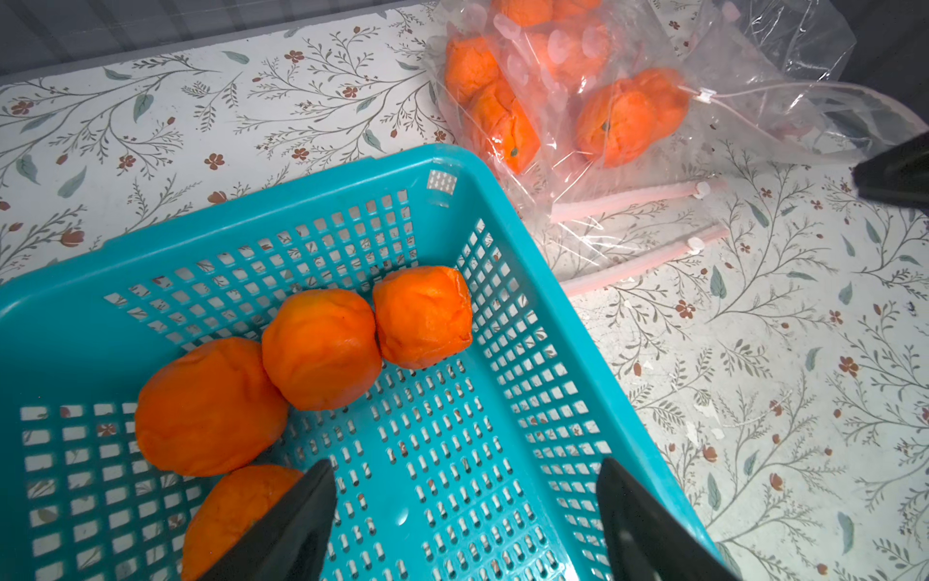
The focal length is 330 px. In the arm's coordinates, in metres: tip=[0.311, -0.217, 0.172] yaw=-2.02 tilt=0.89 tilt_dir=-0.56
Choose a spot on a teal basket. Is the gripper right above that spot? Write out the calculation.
Teal basket: at (466, 452)
Going straight down, the gripper lands at: (437, 455)
Gap right in the image: about 0.021 m
Gap up in the image: about 0.001 m
Image right, in the arm's axes = (cos(yaw), sin(yaw)) = (cos(-2.02), sin(-2.02)) = (-0.434, -0.901)
Image up, in the arm's axes = (-sin(yaw), cos(yaw)) = (0.901, -0.434)
Move = gap right * image right + gap up * image up = 0.021 * (-0.434, -0.901) + 0.001 * (0.901, -0.434) = (-0.008, -0.019) m
Target = tip + move = (0.311, -0.217) + (-0.008, -0.019) = (0.303, -0.236) m
Distance to move = sqrt((-0.008)^2 + (-0.019)^2) = 0.021 m
Lined up (within 0.02 m)? 0.021 >= 0.02, so no
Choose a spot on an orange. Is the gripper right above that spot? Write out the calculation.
Orange: at (211, 412)
Going straight down, the gripper lands at: (437, 455)
Gap right in the image: about -0.120 m
Gap up in the image: about 0.022 m
Image right, in the arm's axes = (cos(yaw), sin(yaw)) = (cos(-2.02), sin(-2.02)) = (-0.434, -0.901)
Image up, in the arm's axes = (-sin(yaw), cos(yaw)) = (0.901, -0.434)
Move = gap right * image right + gap up * image up = -0.120 * (-0.434, -0.901) + 0.022 * (0.901, -0.434) = (0.072, 0.099) m
Target = tip + move = (0.311, -0.217) + (0.072, 0.099) = (0.383, -0.118) m
Distance to move = sqrt(0.072^2 + 0.099^2) = 0.122 m
Lined up (within 0.02 m)? 0.122 >= 0.02, so no
